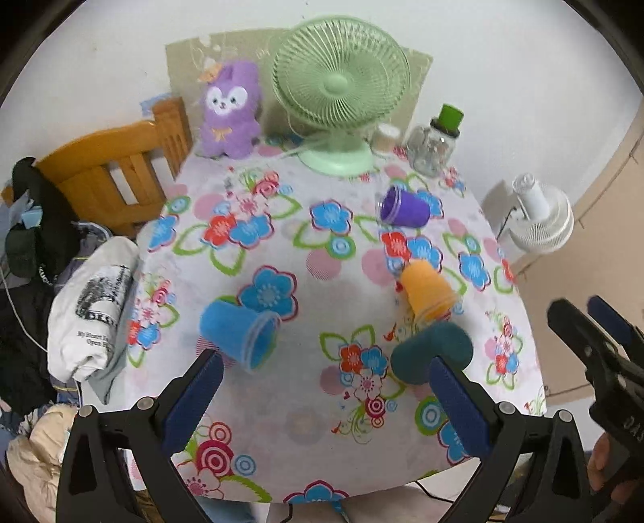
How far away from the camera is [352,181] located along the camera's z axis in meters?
0.48

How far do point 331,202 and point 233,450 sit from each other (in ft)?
1.39

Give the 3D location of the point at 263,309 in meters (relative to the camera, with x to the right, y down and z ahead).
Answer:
(-0.083, 0.041, 0.328)

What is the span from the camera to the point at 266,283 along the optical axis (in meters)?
0.35

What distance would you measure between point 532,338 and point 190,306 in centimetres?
61.7

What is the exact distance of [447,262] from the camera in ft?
1.35

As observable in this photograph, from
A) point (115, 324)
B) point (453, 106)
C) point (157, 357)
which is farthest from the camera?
point (453, 106)

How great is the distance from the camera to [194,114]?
43.7 cm

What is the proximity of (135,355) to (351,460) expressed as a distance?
0.32m

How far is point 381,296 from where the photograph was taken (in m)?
0.36

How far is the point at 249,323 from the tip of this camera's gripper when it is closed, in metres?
0.14

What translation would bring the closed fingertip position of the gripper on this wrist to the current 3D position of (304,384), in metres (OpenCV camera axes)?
(-0.025, 0.094, 0.158)

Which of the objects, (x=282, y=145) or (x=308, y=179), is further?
(x=282, y=145)

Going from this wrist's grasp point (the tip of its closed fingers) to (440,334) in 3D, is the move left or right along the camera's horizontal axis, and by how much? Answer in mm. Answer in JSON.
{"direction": "right", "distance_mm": 117}

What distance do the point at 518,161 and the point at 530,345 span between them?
0.69 m

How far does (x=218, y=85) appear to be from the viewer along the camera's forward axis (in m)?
0.35

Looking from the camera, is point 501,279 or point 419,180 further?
point 419,180

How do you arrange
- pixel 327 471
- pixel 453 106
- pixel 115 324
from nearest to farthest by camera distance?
pixel 327 471 → pixel 115 324 → pixel 453 106

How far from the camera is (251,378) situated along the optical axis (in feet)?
0.93

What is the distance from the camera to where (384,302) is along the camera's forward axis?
0.36 meters

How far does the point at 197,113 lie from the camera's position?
43.7 cm

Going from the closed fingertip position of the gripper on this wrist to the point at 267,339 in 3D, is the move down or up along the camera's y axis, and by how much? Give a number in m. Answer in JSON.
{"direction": "down", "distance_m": 0.038}

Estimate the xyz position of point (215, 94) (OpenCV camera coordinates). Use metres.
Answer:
(-0.221, -0.378, 0.361)

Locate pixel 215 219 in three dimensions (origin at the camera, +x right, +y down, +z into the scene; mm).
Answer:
(-189, -106, 392)

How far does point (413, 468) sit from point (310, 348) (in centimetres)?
22.4

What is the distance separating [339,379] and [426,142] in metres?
0.52

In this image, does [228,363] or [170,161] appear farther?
[170,161]
